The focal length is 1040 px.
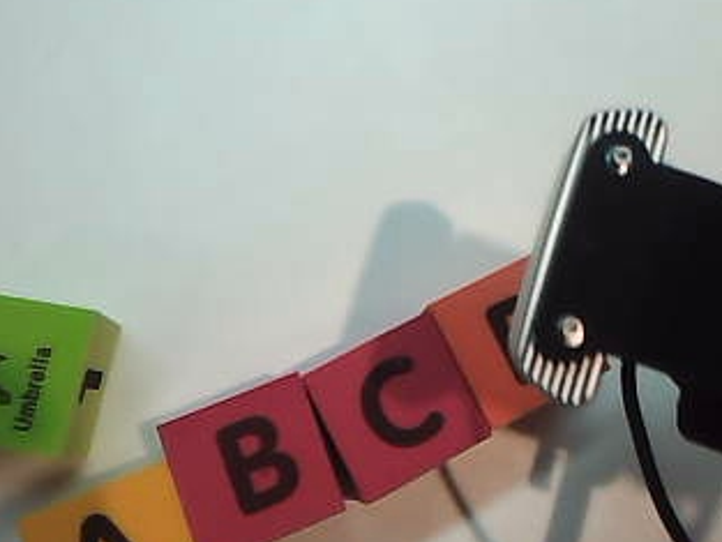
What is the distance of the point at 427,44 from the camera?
17.67 inches

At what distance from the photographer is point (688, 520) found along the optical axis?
42.1 cm

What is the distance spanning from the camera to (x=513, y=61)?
0.450 meters

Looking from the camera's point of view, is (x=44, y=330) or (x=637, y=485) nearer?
(x=44, y=330)

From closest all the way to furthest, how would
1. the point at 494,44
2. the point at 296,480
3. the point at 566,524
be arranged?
the point at 296,480 < the point at 566,524 < the point at 494,44

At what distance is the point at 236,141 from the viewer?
437mm

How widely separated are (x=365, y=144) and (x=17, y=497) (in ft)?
0.624

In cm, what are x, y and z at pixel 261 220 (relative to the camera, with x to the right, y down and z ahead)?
(-4.0, -2.1, 43.3)

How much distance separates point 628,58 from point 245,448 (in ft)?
0.777

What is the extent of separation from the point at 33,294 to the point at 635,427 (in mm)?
238

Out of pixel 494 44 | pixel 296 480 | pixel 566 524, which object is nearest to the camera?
pixel 296 480

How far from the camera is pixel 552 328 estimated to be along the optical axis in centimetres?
25.9

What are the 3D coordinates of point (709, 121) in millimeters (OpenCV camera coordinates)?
(154, -66, 450)

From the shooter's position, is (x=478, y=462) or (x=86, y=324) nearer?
(x=86, y=324)

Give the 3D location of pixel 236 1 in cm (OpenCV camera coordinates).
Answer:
(-5.3, -11.5, 44.7)

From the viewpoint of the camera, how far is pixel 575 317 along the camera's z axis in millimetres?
259

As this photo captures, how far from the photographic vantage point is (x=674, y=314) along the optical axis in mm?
259

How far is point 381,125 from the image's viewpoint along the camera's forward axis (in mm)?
442

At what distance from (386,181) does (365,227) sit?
2.2 centimetres

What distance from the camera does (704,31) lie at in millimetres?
457

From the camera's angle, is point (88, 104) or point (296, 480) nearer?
point (296, 480)

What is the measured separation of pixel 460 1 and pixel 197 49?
115mm

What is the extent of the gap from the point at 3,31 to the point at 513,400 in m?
0.255
